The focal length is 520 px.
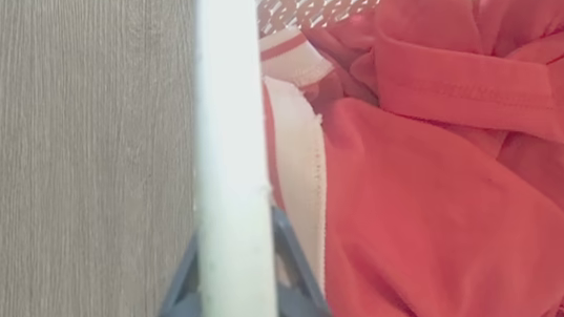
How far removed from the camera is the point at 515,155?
0.20m

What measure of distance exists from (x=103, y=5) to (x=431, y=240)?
0.38m

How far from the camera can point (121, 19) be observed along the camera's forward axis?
0.45 metres

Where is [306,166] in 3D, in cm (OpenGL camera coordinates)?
(0.6, -0.2, -14.2)

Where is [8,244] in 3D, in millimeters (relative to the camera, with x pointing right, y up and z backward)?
(-227, -71, -415)

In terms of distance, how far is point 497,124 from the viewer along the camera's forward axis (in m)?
0.19

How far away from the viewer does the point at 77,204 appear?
0.43 metres

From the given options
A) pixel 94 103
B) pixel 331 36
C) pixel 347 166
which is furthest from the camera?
pixel 94 103

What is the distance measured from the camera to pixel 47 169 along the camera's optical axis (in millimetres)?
426

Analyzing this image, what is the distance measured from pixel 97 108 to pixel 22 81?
0.06m

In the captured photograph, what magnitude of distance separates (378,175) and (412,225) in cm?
2.2

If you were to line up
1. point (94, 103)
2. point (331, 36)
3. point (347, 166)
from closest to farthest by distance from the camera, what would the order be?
1. point (347, 166)
2. point (331, 36)
3. point (94, 103)

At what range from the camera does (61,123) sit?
431mm

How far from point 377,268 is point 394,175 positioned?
0.03m

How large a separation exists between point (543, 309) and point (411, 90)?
0.10 meters

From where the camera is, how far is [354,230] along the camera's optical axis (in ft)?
0.56

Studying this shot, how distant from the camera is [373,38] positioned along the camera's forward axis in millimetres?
193

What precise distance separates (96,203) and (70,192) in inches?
0.90

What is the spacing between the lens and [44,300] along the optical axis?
0.43 meters

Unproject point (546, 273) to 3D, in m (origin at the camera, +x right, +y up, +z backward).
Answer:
(0.099, -0.043, -0.196)

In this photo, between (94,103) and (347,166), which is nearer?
(347,166)

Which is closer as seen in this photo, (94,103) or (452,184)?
(452,184)
